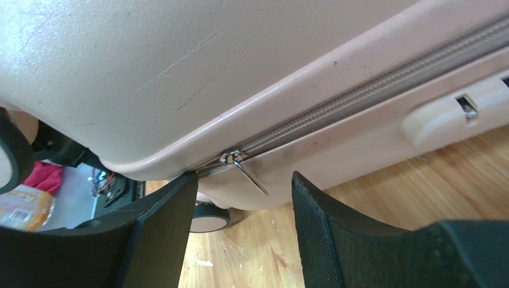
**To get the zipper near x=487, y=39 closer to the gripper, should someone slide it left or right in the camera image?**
Left

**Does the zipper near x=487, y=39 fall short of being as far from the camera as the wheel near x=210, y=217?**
Yes

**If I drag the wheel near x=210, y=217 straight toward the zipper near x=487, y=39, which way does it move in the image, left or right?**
Right

